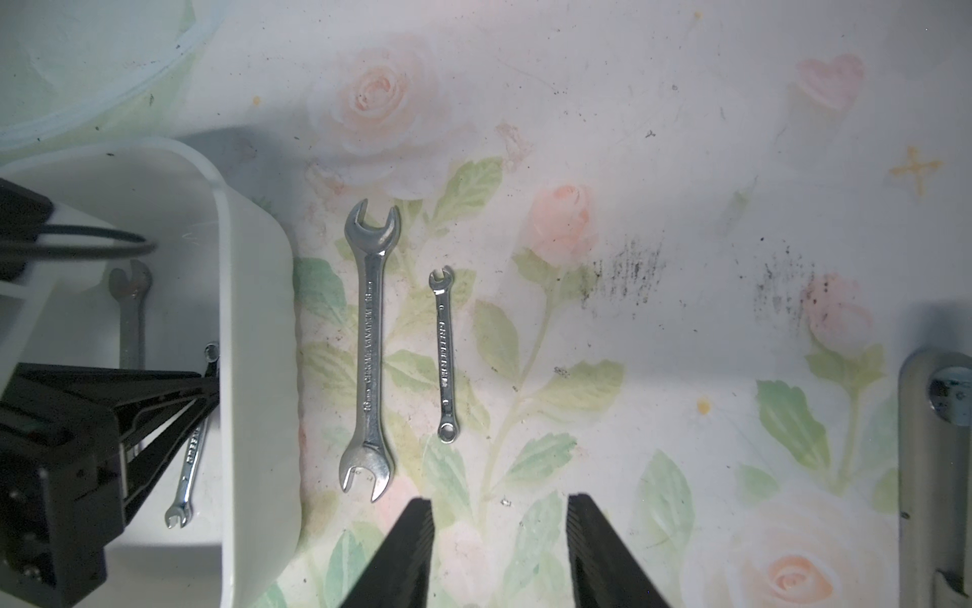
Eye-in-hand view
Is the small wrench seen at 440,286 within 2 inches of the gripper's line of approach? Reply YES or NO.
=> YES
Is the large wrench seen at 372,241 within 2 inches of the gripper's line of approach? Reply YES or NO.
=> NO
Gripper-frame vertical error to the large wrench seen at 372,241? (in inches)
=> 1.1 inches up
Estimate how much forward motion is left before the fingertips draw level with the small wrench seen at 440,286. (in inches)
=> 5.4 inches
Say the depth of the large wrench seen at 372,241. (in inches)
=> 8.6 inches
